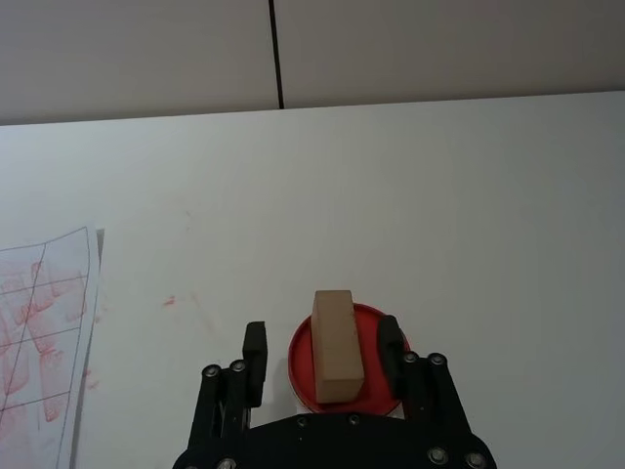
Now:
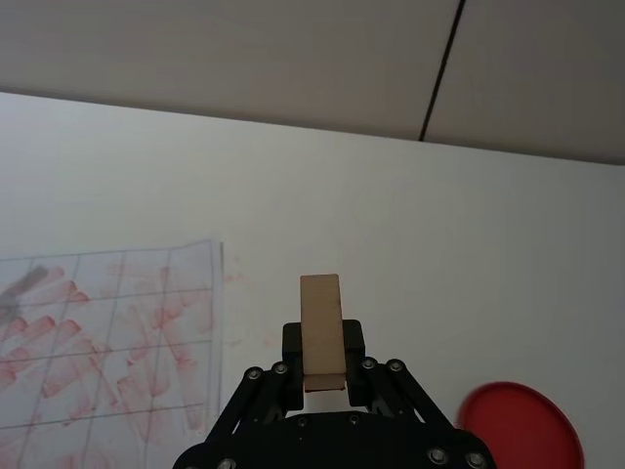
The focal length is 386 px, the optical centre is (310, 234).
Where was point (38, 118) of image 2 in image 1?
out of view
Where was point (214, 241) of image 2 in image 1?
[93, 230]
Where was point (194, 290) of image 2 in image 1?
[67, 280]
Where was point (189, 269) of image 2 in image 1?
[64, 260]
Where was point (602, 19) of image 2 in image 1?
out of view
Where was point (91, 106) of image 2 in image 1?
out of view
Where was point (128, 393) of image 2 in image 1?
out of view
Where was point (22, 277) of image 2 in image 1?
out of view
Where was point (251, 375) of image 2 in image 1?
on the gripper
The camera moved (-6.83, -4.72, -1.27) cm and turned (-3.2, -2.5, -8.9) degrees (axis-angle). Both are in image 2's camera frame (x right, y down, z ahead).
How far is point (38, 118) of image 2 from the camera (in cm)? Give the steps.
Match in image 1: out of view, so can't triangulate
Depth by eye ≈ 36.8 cm
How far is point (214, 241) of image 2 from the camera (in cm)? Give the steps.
Match in image 1: (93, 230)
Lens distortion: small
Without the rotation = (93, 230) rotated by (3.2, 2.5, 8.9) degrees = (118, 177)
Parallax in x = 118 − 214 = -96 px
Pixels from centre = 118 − 310 = -192 px
Depth = (focal length × move right − pixels from centre × move ahead) ÷ parallax = (386 × (-6.83) − (-192) × (-1.27)) ÷ (-96) = (-2636.38 − 243.84) ÷ (-96) = -2880.22 ÷ (-96) = 30.0 cm
